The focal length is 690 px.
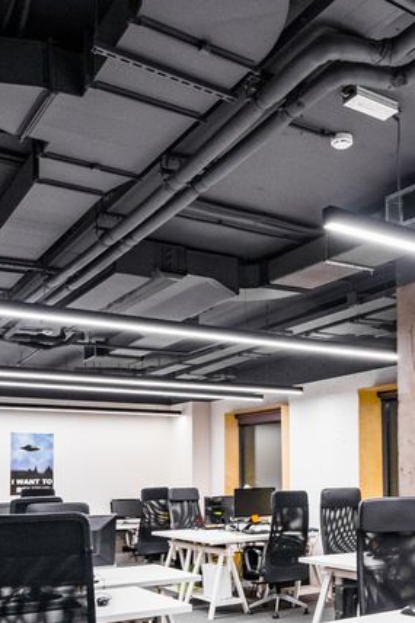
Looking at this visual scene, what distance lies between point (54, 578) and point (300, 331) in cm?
628

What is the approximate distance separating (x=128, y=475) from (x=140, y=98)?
10898 millimetres

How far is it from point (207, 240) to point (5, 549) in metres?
4.32

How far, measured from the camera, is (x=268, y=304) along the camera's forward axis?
9024 millimetres

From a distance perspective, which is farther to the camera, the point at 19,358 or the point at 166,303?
the point at 19,358

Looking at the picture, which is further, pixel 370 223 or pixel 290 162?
pixel 290 162

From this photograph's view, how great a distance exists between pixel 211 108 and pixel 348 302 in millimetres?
4049

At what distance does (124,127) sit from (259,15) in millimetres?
1219

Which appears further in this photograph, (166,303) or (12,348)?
(12,348)

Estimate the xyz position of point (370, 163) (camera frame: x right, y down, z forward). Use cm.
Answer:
(119, -102, 508)

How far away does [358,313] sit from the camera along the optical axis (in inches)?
306

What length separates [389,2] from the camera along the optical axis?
2994 millimetres

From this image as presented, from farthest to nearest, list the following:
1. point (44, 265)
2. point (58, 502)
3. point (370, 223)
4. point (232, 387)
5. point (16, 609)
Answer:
point (232, 387) → point (44, 265) → point (58, 502) → point (370, 223) → point (16, 609)

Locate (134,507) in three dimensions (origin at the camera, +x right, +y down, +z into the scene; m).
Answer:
(-1.30, 3.56, 12.23)

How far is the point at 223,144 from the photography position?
13.2 ft

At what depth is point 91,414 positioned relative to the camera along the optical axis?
13.7 metres

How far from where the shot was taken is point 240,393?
10436mm

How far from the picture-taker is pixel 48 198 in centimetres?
513

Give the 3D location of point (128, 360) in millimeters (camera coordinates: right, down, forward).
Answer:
(-1351, 954, 12610)

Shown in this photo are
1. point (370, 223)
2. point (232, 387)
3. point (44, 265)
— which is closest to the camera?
point (370, 223)

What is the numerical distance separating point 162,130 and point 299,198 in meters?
1.83

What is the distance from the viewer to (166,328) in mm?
6596

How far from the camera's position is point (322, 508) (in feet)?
22.3
